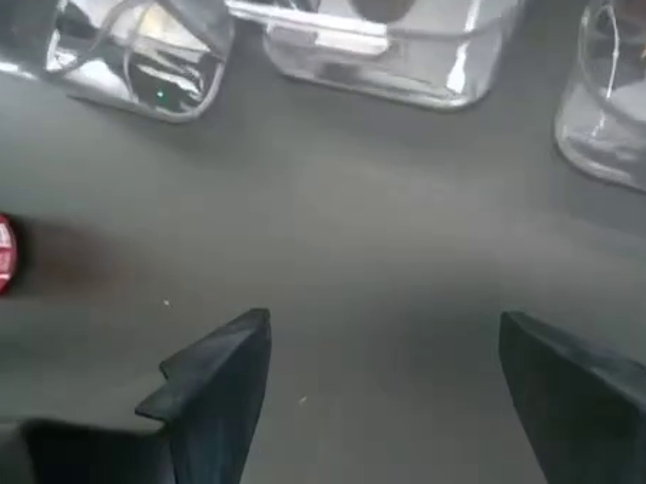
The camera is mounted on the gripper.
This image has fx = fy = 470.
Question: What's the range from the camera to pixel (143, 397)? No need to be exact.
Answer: Approximately 6 cm.

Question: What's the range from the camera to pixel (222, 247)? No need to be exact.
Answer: Approximately 30 cm.

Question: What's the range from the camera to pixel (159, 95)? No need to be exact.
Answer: Approximately 32 cm.

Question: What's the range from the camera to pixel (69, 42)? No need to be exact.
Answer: Approximately 35 cm.

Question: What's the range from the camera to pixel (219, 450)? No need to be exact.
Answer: Approximately 7 cm.

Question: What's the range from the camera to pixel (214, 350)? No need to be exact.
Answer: Approximately 8 cm.

